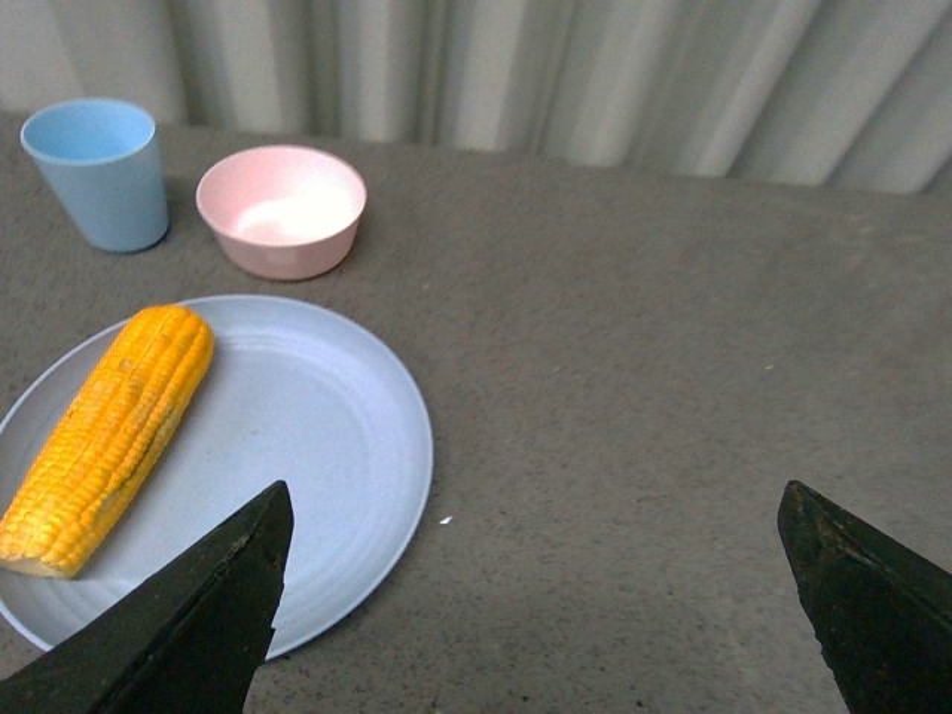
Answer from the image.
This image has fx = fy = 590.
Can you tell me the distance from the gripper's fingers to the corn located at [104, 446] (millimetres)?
263 millimetres
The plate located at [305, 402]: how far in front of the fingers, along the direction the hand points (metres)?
0.227 metres
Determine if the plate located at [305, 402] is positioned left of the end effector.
Yes
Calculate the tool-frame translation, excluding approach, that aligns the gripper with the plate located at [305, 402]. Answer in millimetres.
114 millimetres to the left, 132 millimetres down
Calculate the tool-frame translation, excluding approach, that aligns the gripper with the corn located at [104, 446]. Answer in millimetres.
188 millimetres to the left, 107 millimetres down
